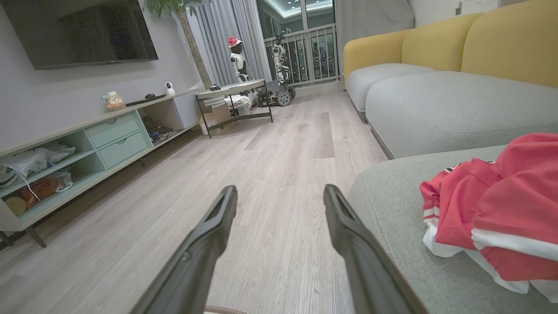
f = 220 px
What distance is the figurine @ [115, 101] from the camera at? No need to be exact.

69 inches

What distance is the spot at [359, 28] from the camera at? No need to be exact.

122 inches

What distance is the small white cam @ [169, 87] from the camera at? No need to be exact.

95 inches

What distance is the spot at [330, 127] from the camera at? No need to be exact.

74 inches

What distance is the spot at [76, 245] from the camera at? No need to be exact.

41 inches

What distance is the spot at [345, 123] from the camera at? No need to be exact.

75 inches

